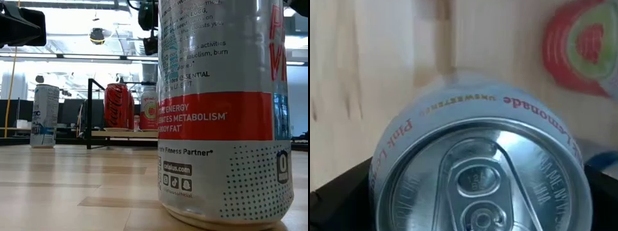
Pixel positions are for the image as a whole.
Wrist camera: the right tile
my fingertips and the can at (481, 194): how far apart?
1.3 inches

